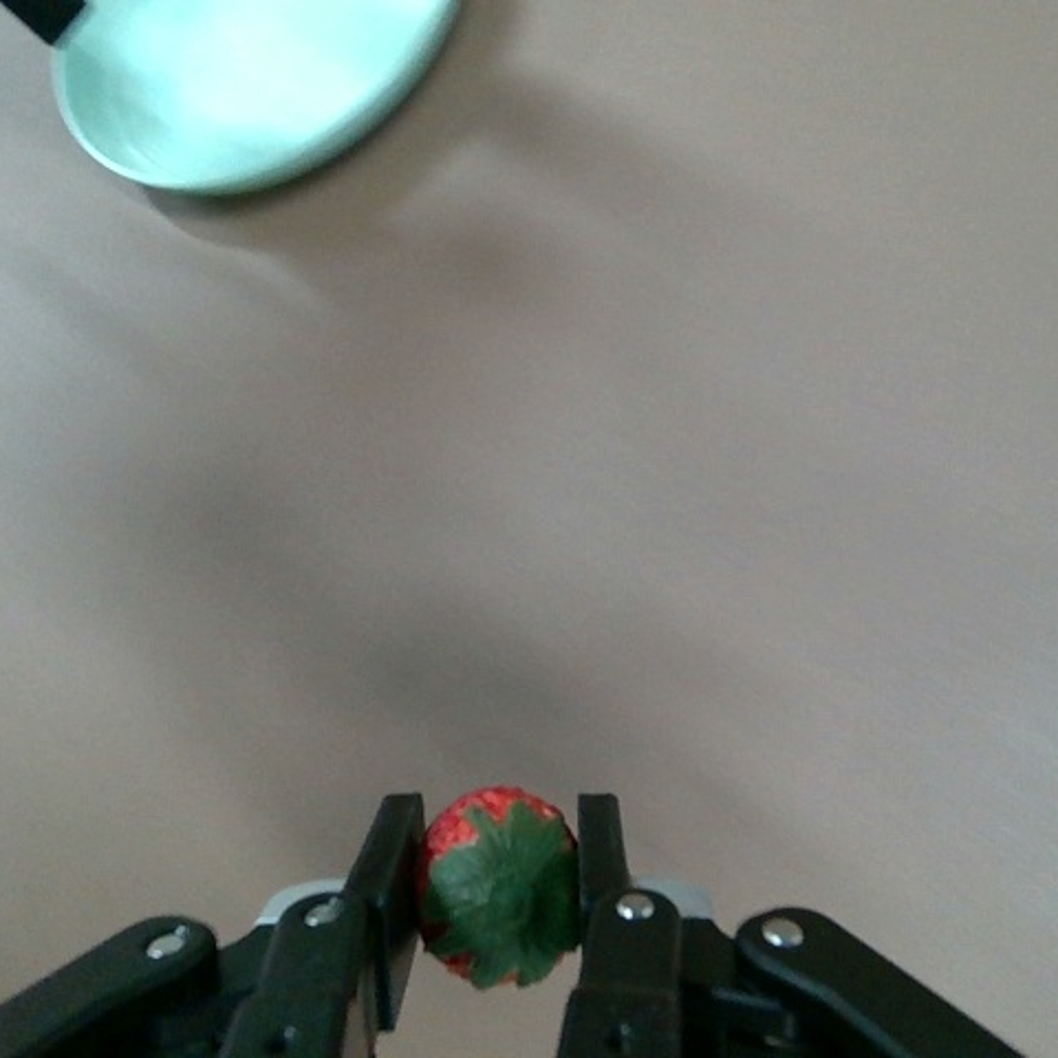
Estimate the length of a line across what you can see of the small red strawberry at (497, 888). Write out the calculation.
Real size ~ 3.0 cm
Edges: (494, 787), (501, 981)
Size in pixels = sqrt((501 - 494)**2 + (981 - 787)**2) = 194 px
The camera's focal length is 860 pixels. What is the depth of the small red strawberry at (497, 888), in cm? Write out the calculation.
Distance from the camera = focal length * real size / size in pixels = 860 * 3.0 / 194 = 13.3 cm
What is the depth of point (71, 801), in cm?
30.0
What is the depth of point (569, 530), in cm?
26.8
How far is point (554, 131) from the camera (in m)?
0.306
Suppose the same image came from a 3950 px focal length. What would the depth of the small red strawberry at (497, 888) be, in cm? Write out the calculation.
Distance from the camera = focal length * real size / size in pixels = 3950 * 3.0 / 194 = 61.1 cm
